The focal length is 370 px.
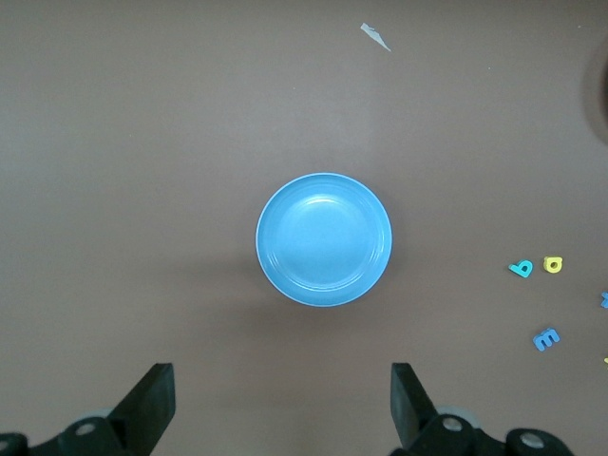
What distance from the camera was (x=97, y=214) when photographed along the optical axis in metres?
0.548

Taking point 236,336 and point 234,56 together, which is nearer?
point 234,56

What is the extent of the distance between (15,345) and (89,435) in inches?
24.70

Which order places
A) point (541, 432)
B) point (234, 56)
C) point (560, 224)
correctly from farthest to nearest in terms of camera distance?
point (560, 224)
point (234, 56)
point (541, 432)

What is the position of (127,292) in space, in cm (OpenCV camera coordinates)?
(-27.6, 9.2, 56.4)

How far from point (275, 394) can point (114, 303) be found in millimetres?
290

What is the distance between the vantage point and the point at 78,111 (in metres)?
0.528

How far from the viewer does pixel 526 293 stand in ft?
1.893

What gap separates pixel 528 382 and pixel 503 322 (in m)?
0.114

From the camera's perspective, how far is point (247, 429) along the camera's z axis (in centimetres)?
59.8

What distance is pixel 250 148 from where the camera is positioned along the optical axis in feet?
1.770

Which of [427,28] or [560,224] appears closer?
[427,28]

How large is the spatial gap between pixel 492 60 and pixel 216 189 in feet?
1.461

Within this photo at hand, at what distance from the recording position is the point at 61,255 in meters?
0.554

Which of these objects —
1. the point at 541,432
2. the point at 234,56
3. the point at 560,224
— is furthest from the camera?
the point at 560,224

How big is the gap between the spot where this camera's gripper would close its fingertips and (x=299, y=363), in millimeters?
444

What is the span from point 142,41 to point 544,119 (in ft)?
1.953

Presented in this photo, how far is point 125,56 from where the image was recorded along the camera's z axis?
51.9 cm

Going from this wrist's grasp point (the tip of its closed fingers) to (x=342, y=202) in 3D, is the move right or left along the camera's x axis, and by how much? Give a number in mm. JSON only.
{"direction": "right", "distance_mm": 63}

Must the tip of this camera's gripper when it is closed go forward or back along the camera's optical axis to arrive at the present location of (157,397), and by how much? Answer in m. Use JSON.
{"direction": "back", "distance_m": 0.031}

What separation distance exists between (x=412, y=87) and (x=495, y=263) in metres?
0.296

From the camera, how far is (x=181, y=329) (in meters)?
0.573

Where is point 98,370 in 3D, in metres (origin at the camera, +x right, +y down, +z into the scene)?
(-0.331, 0.219, 0.579)

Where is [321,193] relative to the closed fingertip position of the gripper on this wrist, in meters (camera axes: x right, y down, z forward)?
(0.032, -0.119, 0.379)

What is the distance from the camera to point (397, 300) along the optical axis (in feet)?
1.881

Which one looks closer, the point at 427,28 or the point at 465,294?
the point at 427,28

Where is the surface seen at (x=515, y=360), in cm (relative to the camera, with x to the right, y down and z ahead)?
(33.7, 20.8, 59.1)
